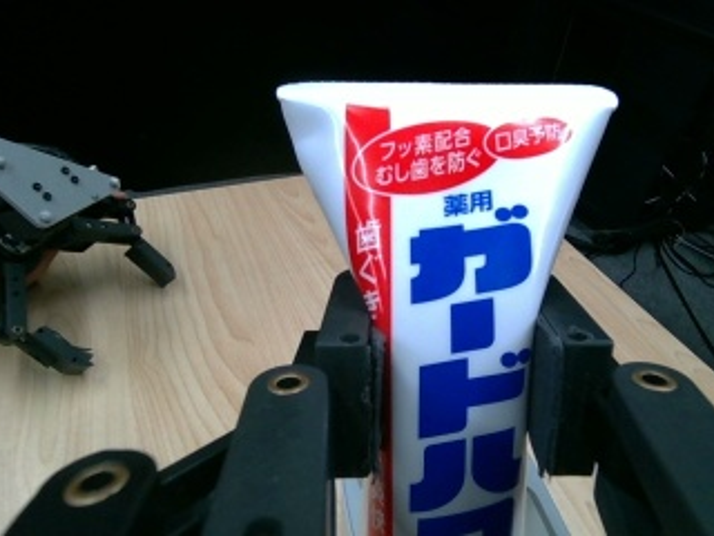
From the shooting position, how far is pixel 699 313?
144.9 cm

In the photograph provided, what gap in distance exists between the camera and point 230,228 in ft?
1.583

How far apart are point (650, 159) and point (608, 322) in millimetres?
1325

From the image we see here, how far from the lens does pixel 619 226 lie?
1.610 meters

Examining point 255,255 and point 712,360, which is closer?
point 255,255

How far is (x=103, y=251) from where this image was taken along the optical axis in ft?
1.462

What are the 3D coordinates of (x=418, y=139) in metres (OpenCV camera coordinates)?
(0.009, -0.019, 0.072)

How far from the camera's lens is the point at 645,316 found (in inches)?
16.95

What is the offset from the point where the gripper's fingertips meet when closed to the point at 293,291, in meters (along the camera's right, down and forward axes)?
(-0.073, 0.012, 0.313)

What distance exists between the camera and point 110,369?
35.2cm

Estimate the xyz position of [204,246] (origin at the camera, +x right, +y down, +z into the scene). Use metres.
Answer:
(-0.140, -0.020, 0.460)

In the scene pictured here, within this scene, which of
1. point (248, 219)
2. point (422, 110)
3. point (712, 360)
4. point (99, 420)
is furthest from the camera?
point (712, 360)

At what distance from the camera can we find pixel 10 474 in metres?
0.294

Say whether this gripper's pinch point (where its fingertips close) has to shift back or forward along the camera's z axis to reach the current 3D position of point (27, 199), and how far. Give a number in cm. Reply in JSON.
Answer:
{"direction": "forward", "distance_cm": 17.9}

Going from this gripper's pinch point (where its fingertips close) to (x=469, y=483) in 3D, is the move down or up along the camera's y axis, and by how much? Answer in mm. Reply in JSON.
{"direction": "down", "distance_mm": 30}

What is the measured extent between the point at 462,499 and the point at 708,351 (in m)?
1.621

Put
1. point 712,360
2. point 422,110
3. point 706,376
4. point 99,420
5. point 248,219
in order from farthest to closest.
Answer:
point 712,360, point 248,219, point 706,376, point 99,420, point 422,110

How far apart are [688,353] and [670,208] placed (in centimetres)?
152.5

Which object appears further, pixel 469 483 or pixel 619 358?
pixel 619 358

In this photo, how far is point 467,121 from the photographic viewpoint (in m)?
0.071

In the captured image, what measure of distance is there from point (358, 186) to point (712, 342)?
1687mm

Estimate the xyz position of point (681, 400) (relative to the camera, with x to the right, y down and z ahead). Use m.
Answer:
(0.044, 0.018, 0.061)

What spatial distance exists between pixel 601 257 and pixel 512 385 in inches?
69.18

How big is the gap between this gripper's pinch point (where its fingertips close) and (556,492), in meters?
0.259

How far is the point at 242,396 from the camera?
34.2 cm

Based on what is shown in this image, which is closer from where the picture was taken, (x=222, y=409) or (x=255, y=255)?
(x=222, y=409)
